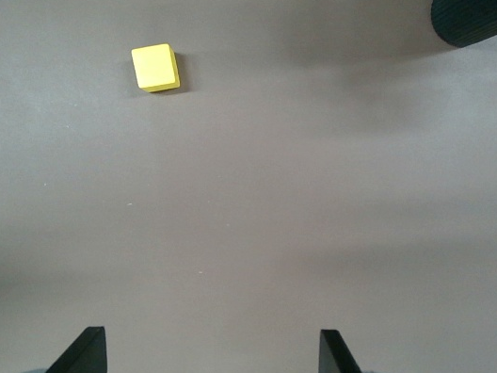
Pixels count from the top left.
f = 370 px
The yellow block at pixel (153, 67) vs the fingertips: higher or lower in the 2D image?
higher

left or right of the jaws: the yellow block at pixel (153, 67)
left

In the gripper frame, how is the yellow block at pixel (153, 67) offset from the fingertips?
left: 97 mm, then up: 200 mm, then forward: 325 mm

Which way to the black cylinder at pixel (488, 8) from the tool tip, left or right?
right

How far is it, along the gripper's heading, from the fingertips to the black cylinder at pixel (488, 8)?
240 mm

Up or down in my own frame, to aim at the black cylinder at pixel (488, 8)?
up

